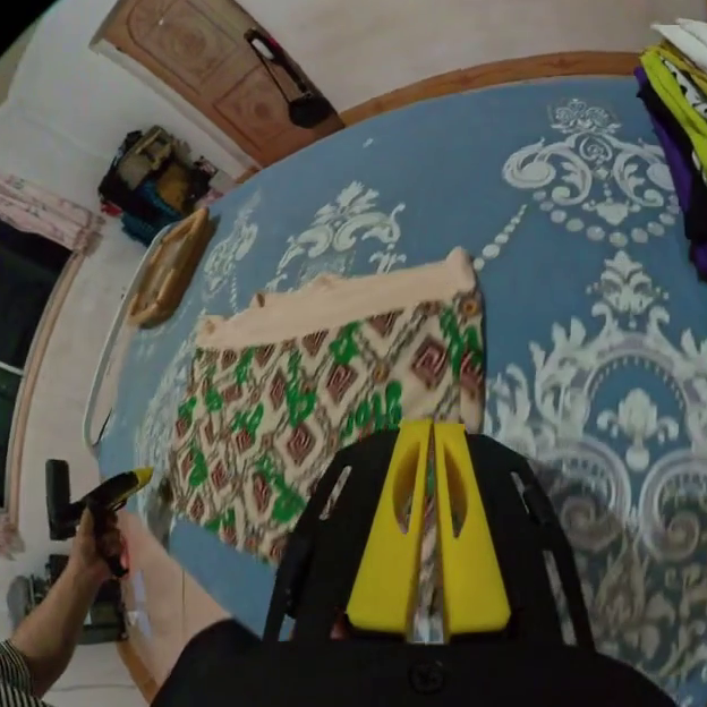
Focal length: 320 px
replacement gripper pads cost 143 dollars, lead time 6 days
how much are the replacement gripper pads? The replacement gripper pads cost 143 dollars.
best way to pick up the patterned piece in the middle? pinch an edge and lift gently
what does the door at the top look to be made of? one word wood
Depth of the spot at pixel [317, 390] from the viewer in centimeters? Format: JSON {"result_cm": 48.9}
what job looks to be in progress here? Someone appears to be folding laundry with hand-held grippers.
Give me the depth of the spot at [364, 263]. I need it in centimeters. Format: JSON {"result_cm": 57.7}
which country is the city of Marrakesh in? Morocco
